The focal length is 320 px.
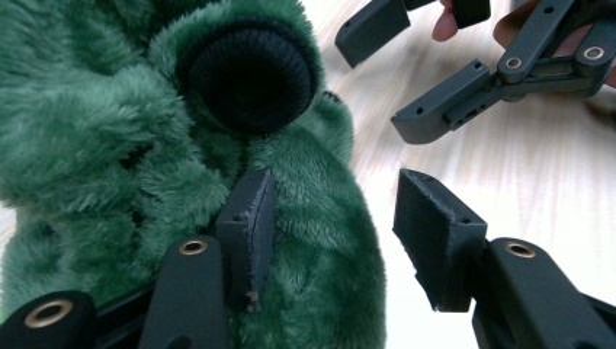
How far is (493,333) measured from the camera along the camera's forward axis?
0.199ft

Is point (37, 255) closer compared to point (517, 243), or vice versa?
point (517, 243)

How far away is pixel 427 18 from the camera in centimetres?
24.6

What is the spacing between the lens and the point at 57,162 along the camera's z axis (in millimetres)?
73

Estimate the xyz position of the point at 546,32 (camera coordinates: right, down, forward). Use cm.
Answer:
(9.3, -5.5, 12.2)

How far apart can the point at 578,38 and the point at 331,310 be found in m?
0.14

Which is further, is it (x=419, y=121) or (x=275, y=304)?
(x=419, y=121)

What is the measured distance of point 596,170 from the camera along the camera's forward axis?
0.18 meters

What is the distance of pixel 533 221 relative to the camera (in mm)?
158

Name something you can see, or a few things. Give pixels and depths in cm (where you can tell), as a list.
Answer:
- garment (147, 162): 8.8 cm
- black ribbed cuff (250, 76)

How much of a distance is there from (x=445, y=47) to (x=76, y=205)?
240 mm

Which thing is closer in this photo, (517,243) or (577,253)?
(517,243)

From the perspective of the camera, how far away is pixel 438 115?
0.430 ft

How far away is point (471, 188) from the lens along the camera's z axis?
6.40 inches

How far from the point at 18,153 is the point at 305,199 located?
2.88 inches

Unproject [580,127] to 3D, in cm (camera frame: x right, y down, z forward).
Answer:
(17.8, -3.1, 20.4)

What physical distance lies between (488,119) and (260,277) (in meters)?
0.18

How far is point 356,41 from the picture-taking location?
173mm
